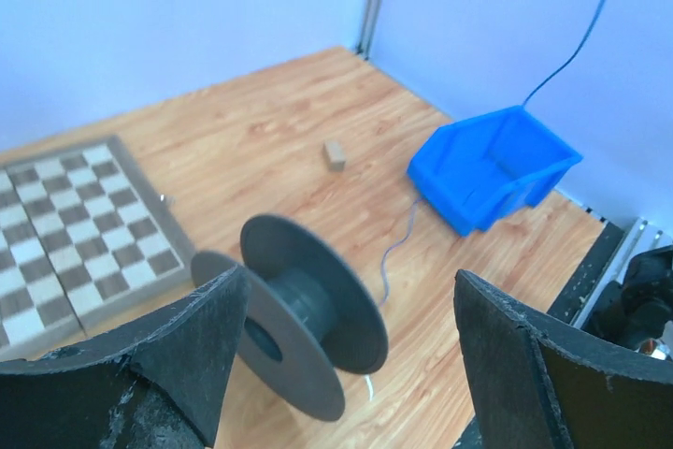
- Measured only along the gripper's pointing direction, how far away from the fingertips is the spool?
- 10.4cm
- how much do we shift the wrist sideways to center the fingers on the spool
- Left 3.7cm
